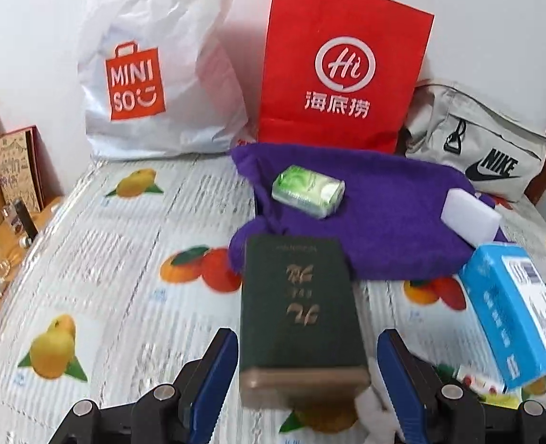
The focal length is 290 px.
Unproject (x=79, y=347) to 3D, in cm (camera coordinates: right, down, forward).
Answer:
(-17.1, 9.9, 19.5)

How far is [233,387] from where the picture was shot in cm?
19.2

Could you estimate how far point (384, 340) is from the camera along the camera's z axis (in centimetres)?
10.1

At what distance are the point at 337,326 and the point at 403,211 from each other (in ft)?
0.832

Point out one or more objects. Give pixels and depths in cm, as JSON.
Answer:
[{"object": "small green-and-white tissue pack", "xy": [308, 186], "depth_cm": 33.9}, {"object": "white Miniso plastic bag", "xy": [155, 62], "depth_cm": 29.3}, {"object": "beige Nike pouch", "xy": [475, 143], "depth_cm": 40.5}, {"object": "fruit-print tabletop", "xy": [121, 291], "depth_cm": 24.4}, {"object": "printed label", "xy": [540, 306], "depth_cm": 19.4}, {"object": "white foam sponge block", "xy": [470, 215], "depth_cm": 31.4}]

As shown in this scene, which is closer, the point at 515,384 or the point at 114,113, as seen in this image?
the point at 515,384

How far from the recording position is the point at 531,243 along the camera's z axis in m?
0.371

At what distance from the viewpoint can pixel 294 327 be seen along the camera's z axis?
0.170 m

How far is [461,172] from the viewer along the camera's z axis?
419 mm

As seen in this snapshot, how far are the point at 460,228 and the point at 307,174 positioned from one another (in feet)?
0.700

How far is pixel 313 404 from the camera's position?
0.564 feet

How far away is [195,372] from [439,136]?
0.502 meters

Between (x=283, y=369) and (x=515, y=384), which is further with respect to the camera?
(x=515, y=384)

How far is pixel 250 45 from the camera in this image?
45.2cm

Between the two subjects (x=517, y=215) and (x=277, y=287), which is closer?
(x=277, y=287)

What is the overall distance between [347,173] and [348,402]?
12.42 inches

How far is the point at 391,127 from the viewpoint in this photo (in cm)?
42.2

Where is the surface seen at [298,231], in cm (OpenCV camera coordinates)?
(2.7, 1.0, 31.7)
